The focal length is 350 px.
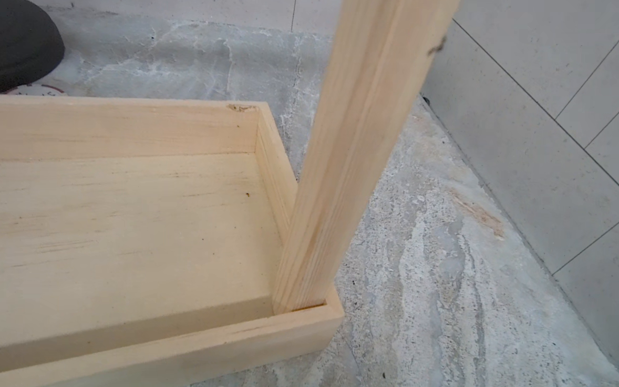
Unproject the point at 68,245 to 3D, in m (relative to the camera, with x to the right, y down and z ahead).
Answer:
(-0.125, 0.026, 0.189)

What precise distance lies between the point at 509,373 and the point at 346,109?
0.616ft

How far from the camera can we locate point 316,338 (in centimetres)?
16.8

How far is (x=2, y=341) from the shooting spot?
154 mm

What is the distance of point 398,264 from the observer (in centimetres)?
23.0

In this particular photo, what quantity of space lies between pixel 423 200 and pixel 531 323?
4.30 inches

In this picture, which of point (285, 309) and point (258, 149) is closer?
point (285, 309)

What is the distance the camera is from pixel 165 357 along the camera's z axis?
133 millimetres

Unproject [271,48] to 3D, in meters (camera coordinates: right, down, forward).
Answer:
(-0.038, -0.136, 0.379)

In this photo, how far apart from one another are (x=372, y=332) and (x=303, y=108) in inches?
7.78

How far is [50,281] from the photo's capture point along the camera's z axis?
0.175m

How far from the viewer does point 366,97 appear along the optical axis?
9.0 centimetres

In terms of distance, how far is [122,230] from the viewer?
20.2 cm

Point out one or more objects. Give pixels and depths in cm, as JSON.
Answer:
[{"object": "upright post", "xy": [384, 87], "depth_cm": 8.7}]

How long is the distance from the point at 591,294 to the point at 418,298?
18.5 cm

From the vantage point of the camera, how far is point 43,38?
11.27 inches

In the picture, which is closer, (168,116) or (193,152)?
(168,116)

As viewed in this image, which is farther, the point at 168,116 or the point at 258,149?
the point at 258,149
